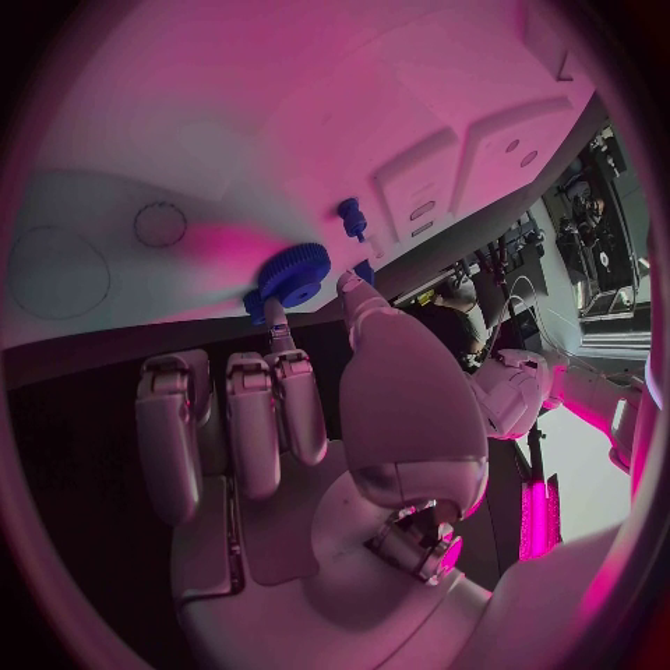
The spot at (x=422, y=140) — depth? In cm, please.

It's 7.1cm away.

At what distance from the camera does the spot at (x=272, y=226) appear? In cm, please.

9.5cm from the camera.

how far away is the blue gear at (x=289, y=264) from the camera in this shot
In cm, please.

Close to 12.2cm.

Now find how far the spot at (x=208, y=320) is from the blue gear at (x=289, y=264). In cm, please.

It's about 10.1cm.

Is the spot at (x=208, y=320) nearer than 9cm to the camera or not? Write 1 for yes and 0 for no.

0

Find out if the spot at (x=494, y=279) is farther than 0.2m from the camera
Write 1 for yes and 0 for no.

1

